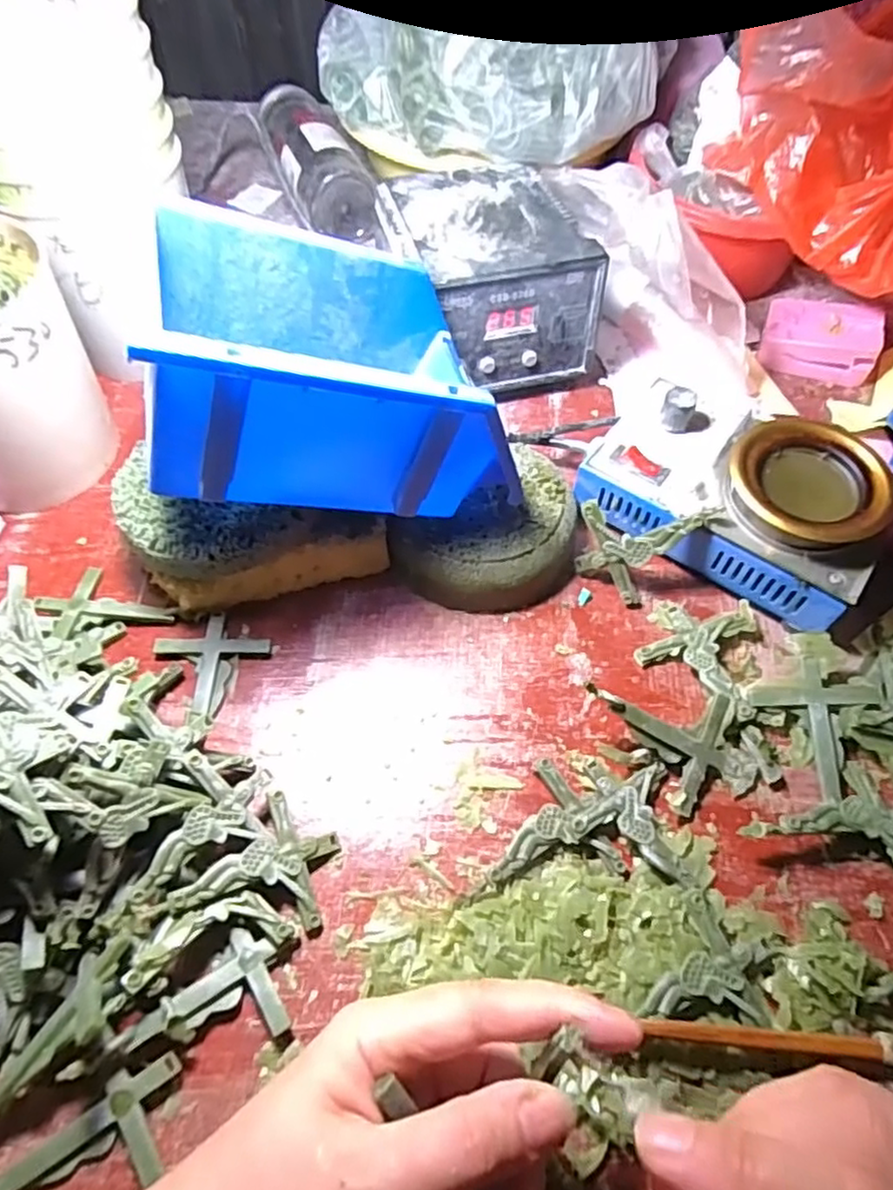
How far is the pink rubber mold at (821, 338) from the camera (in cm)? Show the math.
Edge pixels: (760, 343), (884, 343)
Real size ≈ 8.5 cm
Size in pixels = 884 - 760 = 124 px
Focal length ≈ 670 px
Distance = focal length · real size / size in pixels = 670 · 8.5 / 124 = 45.9 cm
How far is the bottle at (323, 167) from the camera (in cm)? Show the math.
Edge pixels: (280, 85), (379, 249)
Real size ≈ 15.3 cm
Size in pixels = √((379 - 280)² + (249 - 85)²) = 192 px
Distance = focal length · real size / size in pixels = 670 · 15.3 / 192 = 53.4 cm
